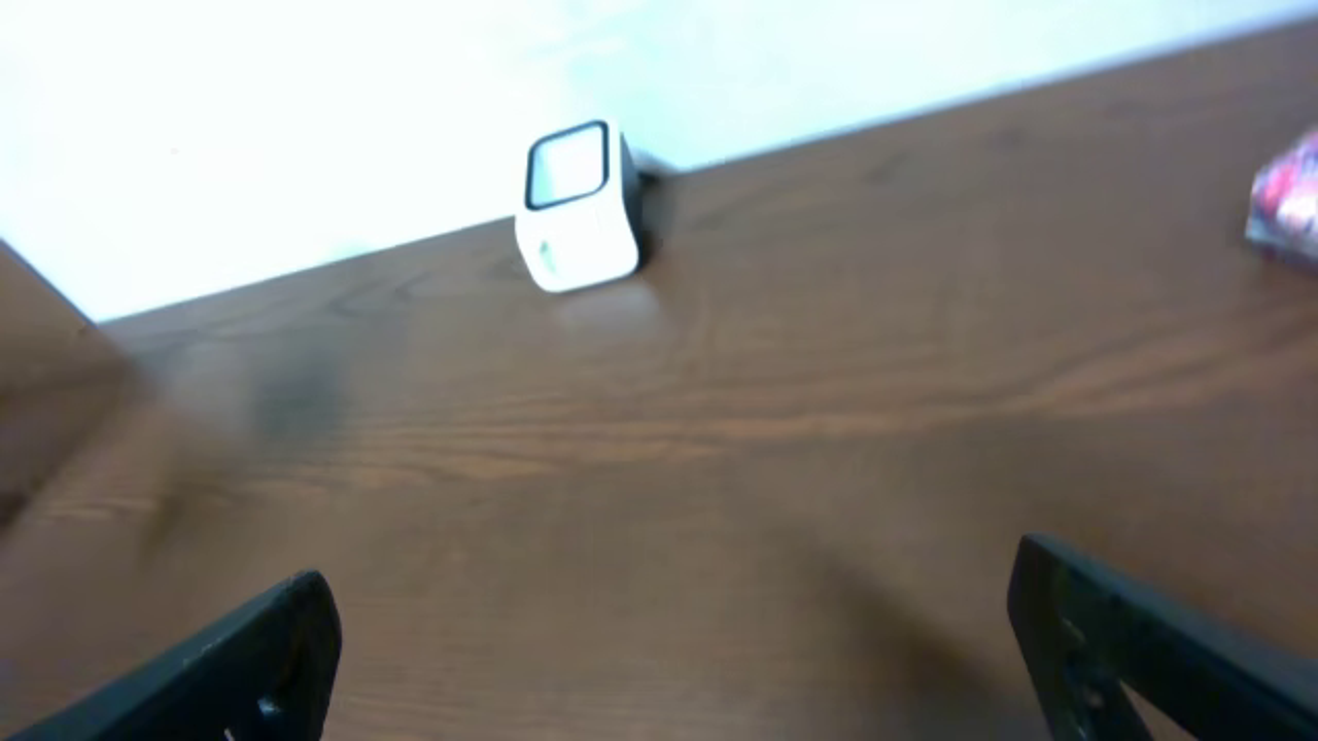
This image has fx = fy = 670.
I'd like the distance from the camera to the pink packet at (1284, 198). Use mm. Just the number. 290
